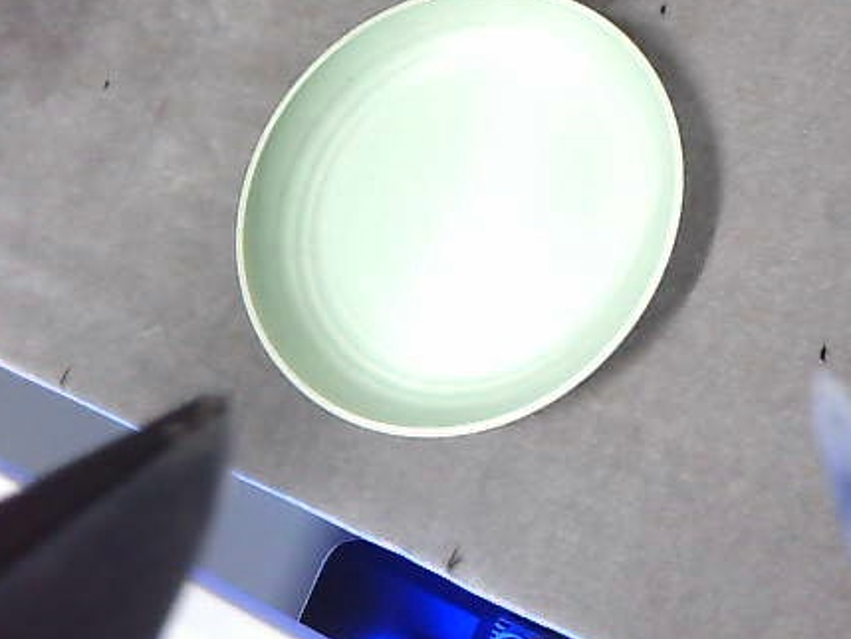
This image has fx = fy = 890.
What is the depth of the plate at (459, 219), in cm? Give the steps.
Physical span: about 19.8 cm
Edges: (291, 380), (630, 40)
Span in the image = sqrt((630 - 291)^2 + (380 - 40)^2) = 480 px
Depth = focal length * physical span / span in the image = 890 * 19.8 / 480 = 36.7 cm
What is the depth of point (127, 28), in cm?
48.7
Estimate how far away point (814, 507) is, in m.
0.317
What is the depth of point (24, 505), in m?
0.092
